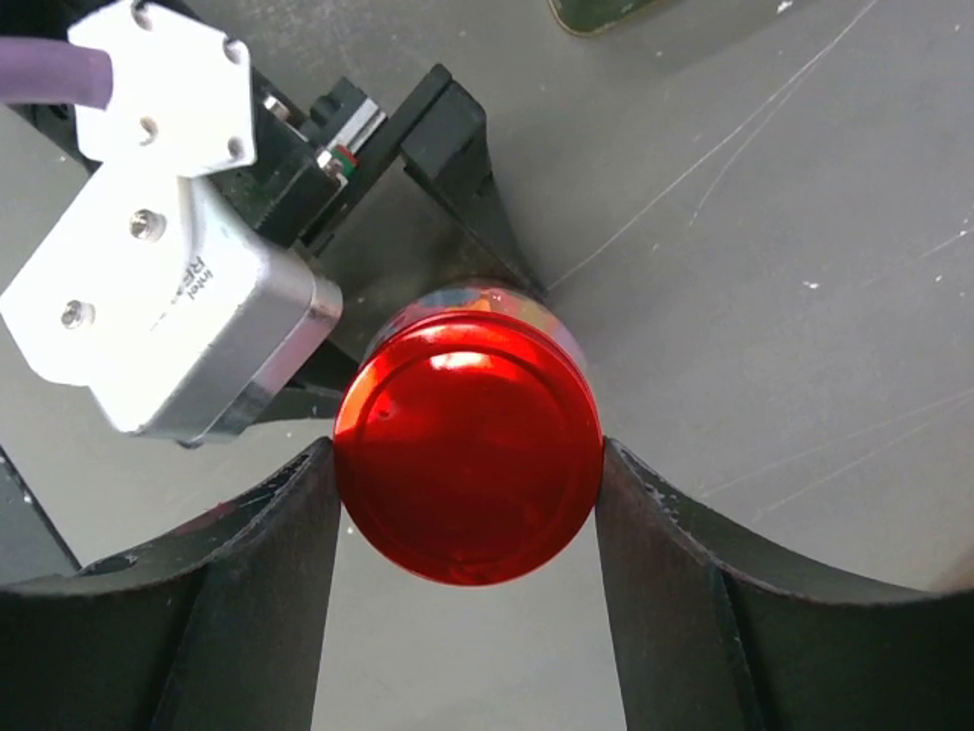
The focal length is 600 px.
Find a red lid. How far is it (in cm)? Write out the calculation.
Pixel: (467, 433)
Opposite edges: (468, 311), (468, 584)
Span in the image = 584 − 311 = 273 px
Real span ≈ 6.5 cm
Distance from the camera = focal length × real span / span in the image = 600 × 6.5 / 273 = 14.3 cm
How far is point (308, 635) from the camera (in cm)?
11.4
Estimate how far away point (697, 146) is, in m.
0.249
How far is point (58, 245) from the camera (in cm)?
10.1
